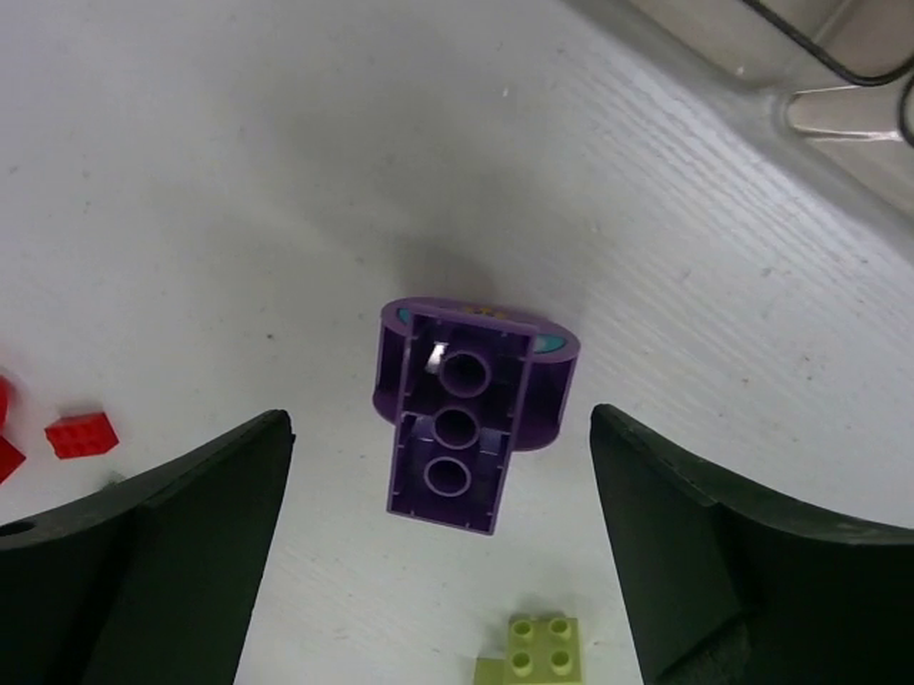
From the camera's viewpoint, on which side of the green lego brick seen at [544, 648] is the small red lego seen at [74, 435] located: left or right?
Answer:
Left
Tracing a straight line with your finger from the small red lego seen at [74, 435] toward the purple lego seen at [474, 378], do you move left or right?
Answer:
Right
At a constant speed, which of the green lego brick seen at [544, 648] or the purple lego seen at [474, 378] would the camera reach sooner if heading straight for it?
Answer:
The purple lego
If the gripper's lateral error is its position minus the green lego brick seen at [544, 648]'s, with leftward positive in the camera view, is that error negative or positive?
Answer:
Positive
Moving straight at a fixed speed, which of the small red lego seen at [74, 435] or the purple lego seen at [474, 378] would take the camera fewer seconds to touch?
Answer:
The purple lego
